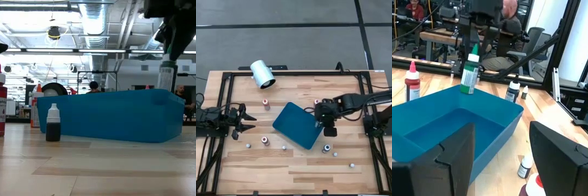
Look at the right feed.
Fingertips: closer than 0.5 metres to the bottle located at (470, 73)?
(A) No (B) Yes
(B) Yes

